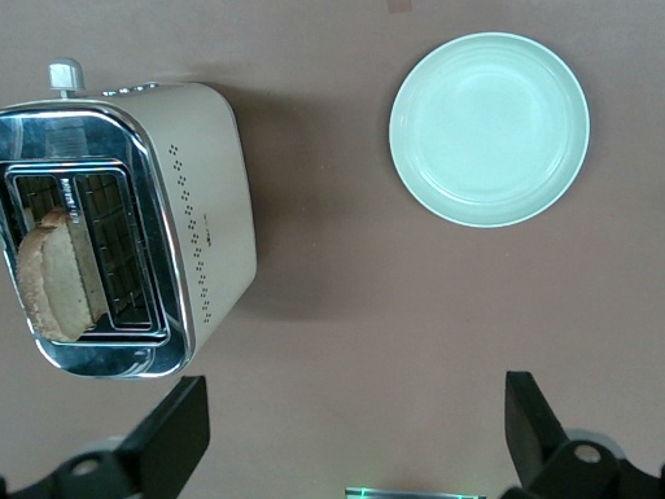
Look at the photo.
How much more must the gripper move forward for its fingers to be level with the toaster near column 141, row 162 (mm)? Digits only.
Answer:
225
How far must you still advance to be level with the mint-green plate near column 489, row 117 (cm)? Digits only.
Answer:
36.6
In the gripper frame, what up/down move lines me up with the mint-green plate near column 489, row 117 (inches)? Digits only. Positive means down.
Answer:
-4.4
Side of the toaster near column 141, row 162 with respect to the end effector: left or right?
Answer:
left
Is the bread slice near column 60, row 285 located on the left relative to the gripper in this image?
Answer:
yes
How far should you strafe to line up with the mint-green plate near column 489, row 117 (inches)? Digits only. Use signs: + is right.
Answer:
4.4
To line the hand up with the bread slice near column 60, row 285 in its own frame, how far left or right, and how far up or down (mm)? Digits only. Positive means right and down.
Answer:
[-251, 30]
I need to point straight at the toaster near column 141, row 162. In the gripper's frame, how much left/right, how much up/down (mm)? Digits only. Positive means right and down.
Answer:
[-181, -67]
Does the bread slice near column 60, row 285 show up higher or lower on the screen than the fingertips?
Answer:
higher
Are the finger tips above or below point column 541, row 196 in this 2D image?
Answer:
below
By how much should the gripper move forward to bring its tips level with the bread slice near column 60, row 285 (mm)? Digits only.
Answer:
226
